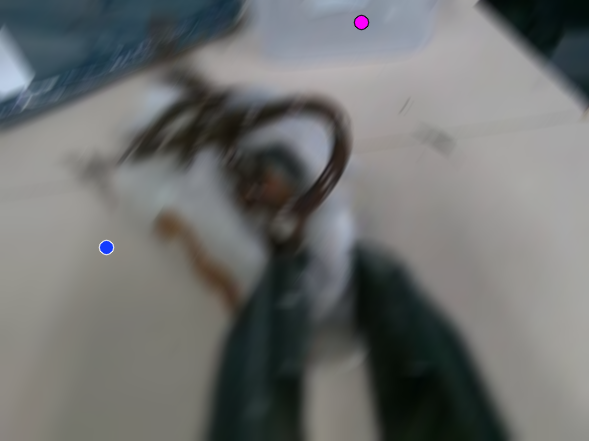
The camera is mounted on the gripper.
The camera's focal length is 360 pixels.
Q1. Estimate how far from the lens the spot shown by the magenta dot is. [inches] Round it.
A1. 9

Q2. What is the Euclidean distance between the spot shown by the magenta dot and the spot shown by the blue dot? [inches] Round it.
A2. 8

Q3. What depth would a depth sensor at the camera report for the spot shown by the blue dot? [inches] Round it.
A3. 7

